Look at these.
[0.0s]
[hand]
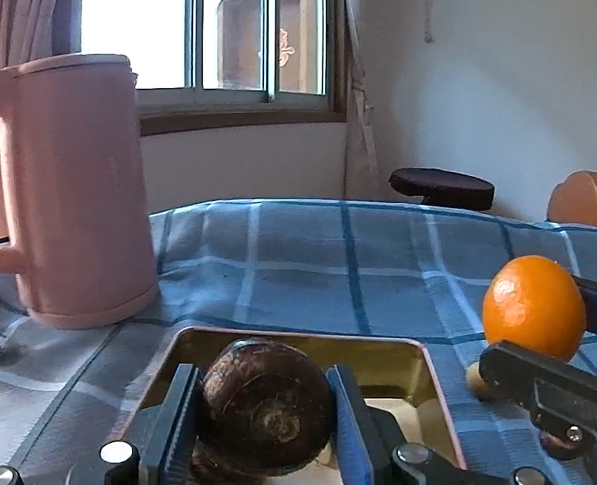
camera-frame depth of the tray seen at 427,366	20.7cm
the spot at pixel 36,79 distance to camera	23.6cm
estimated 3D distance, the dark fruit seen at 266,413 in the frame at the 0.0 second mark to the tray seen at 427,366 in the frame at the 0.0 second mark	13.9cm
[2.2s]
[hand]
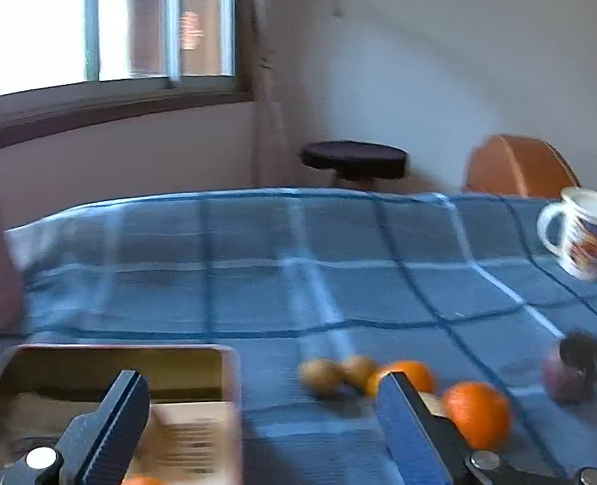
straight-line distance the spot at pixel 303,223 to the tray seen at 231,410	29.1cm
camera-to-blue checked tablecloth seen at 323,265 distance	40.7cm
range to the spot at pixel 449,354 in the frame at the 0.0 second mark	29.5cm
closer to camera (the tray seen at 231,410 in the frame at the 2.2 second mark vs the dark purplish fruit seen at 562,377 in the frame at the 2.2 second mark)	the tray
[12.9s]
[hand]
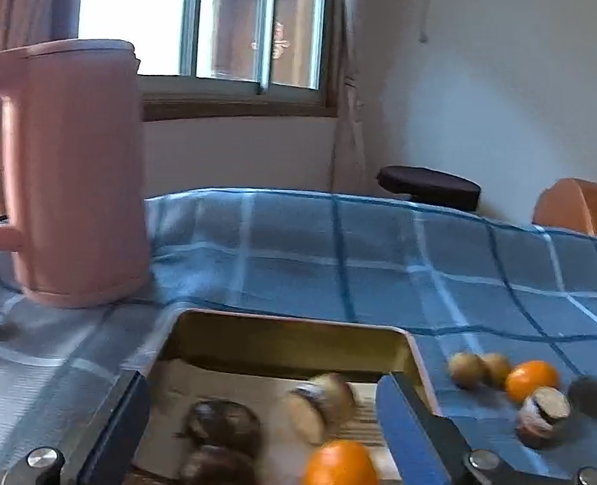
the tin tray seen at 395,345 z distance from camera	24.3cm
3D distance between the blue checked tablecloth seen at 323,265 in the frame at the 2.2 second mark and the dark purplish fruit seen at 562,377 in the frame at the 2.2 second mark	25.2cm
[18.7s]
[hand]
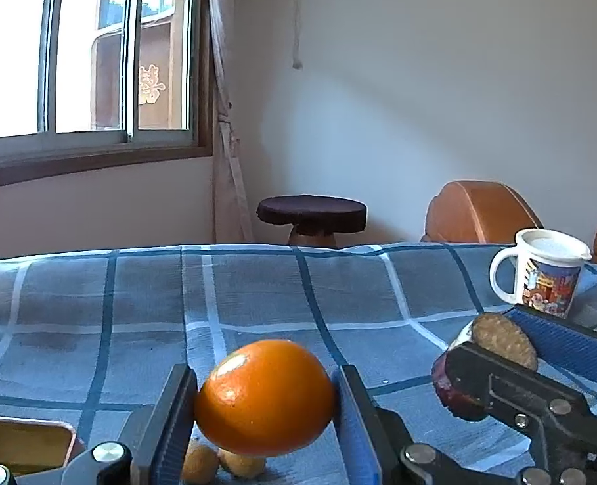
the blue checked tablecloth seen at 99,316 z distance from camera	34.1cm
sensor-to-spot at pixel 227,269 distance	41.6cm
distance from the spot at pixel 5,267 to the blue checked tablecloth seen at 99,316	14.2cm
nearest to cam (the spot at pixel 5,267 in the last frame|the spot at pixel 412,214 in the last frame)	the spot at pixel 5,267 in the last frame
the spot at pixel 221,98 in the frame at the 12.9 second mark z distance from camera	154.8cm
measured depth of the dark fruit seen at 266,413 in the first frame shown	9.6cm
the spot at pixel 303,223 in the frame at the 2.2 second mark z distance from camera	44.9cm
